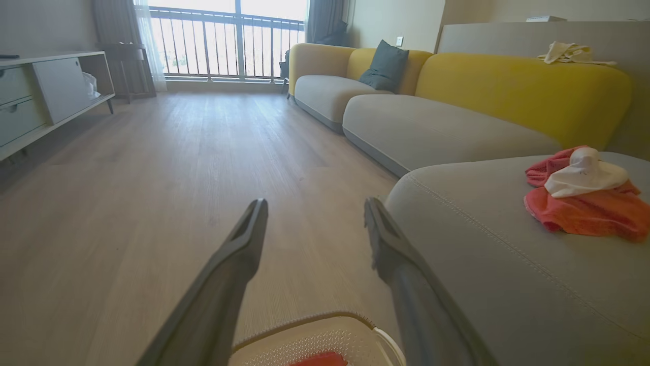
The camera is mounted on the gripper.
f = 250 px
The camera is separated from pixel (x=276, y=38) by 3.48 m.
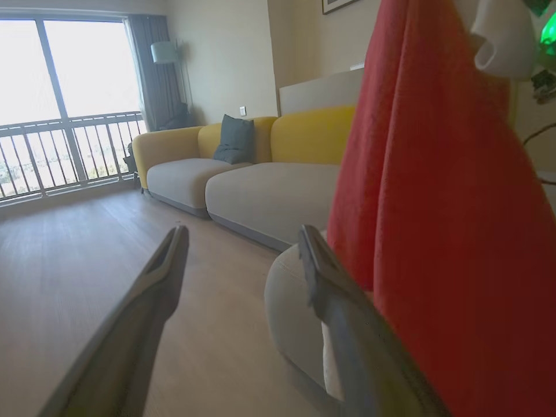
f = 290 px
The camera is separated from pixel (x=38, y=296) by 1.22 m.
